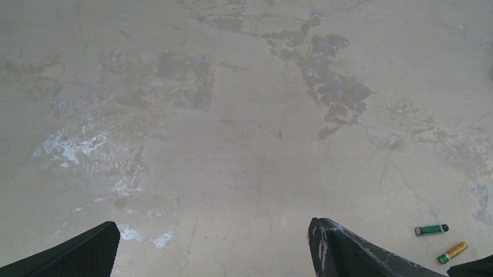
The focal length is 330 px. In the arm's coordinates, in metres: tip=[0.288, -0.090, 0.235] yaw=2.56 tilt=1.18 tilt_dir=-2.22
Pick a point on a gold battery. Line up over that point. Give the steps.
Gold battery: pixel (453, 251)
Going straight down, the gripper lands at: (192, 257)
Offset right in the image ~ 0.327 m
Offset up in the image ~ 0.011 m
Image right, in the arm's axes = (cos(yaw), sin(yaw)) = (cos(2.56), sin(2.56)) = (-0.836, 0.549)
Image up, in the arm's axes = (-sin(yaw), cos(yaw)) = (-0.549, -0.836)
Move = offset right * image right + offset up * image up = 0.327 * (-0.836, 0.549) + 0.011 * (-0.549, -0.836) = (-0.279, 0.170) m
Target = tip + move = (0.288, -0.090) + (-0.279, 0.170) = (0.009, 0.080) m
Length of the move = sqrt((-0.279)**2 + 0.170**2) = 0.327 m
Lined up before moving (within 0.02 m)? 0.327 >= 0.02, so no
